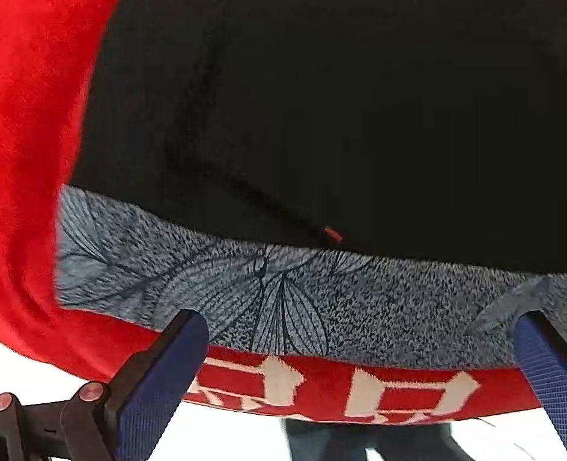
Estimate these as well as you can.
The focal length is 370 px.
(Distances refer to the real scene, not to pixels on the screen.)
* **pixel (411, 62) / pixel (219, 49) distance:** 9.8 centimeters
* **pixel of the grey leaf-print cloth:** (297, 306)
